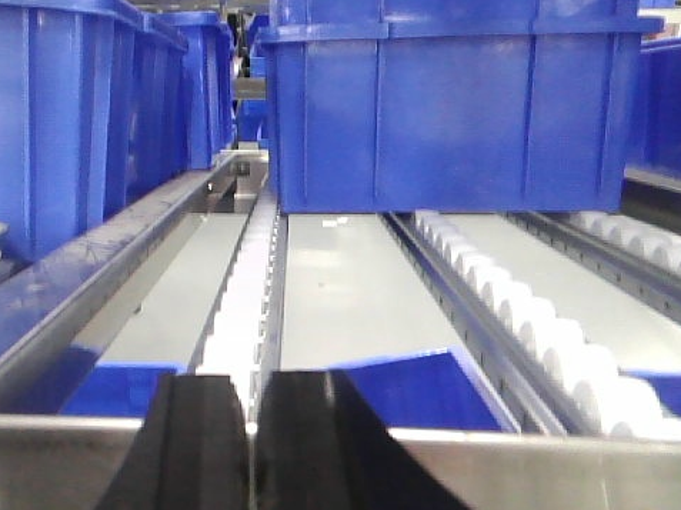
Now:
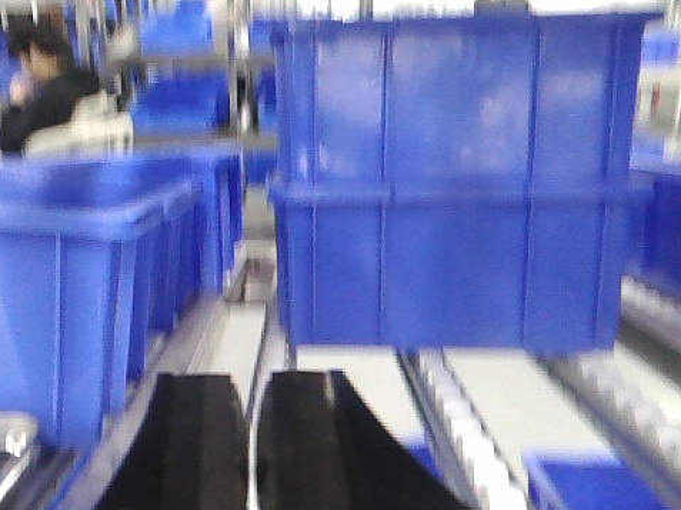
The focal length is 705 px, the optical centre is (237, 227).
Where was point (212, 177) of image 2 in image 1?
[198, 38]
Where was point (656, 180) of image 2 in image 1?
[660, 56]
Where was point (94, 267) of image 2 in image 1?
[65, 50]
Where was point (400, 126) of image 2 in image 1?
out of view
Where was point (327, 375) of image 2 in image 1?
on the gripper
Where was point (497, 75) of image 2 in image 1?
out of view
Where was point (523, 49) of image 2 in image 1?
out of view
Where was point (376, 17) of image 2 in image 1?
out of view
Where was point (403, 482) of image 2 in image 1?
on the gripper
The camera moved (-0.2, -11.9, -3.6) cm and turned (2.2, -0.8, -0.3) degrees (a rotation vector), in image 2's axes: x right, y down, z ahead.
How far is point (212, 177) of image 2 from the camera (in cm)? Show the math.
Match in image 1: (198, 38)
Lens distortion: small
Without the rotation = (198, 38) rotated by (-2.2, 0.8, 0.3) degrees = (209, 67)
Parallax in y = 67 - 177 = -110 px
Pixels from centre = 67 - 227 = -160 px
Depth = (focal length × move down - pixels from centre × move ahead) / parallax = (705 × (-11.9) - (-160) × (-3.6)) / (-110) = (-8389.5 - 576) / (-110) = -8965.5 / (-110) = 81.5 cm
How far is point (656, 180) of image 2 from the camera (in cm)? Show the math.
Match in image 1: (660, 56)
Lens distortion: small
Without the rotation = (660, 56) rotated by (-2.2, 0.8, 0.3) degrees = (671, 85)
Parallax in y = 85 - 180 = -95 px
Pixels from centre = 85 - 227 = -142 px
Depth = (focal length × move down - pixels from centre × move ahead) / parallax = (705 × (-11.9) - (-142) × (-3.6)) / (-95) = (-8389.5 - 511.2) / (-95) = -8900.7 / (-95) = 93.7 cm
